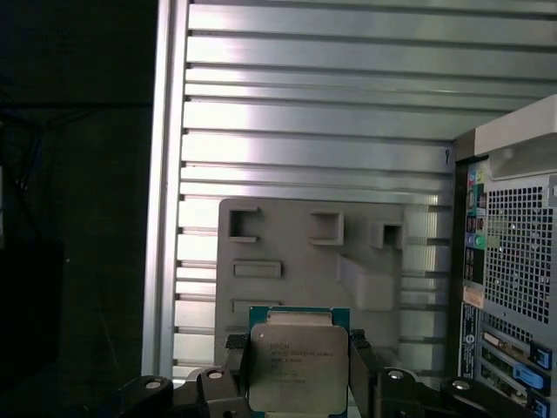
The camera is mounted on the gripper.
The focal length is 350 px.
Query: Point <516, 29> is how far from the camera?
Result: It's about 41.3 cm away.
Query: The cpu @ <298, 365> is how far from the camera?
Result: It's about 14.8 cm away.
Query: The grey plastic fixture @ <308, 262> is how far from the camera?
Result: It's about 40.7 cm away.
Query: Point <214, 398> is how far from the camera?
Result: It's about 9.5 cm away.
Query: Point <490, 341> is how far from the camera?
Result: It's about 36.5 cm away.
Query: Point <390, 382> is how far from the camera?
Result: It's about 10.6 cm away.
